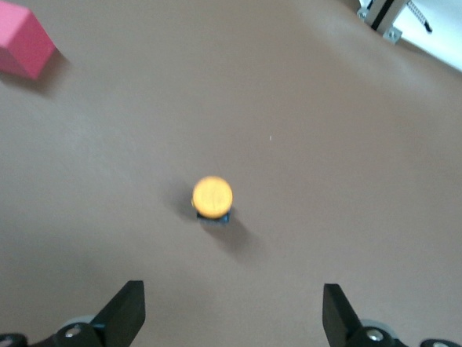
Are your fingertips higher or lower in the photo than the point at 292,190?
Lower.
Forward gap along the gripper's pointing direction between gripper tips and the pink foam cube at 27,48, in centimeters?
Around 21.9 centimeters.
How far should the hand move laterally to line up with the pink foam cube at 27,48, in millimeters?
Left: 264 millimeters.
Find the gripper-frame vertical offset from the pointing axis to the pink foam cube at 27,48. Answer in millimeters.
Up: 210 millimeters.
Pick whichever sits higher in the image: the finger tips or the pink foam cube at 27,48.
The pink foam cube at 27,48.
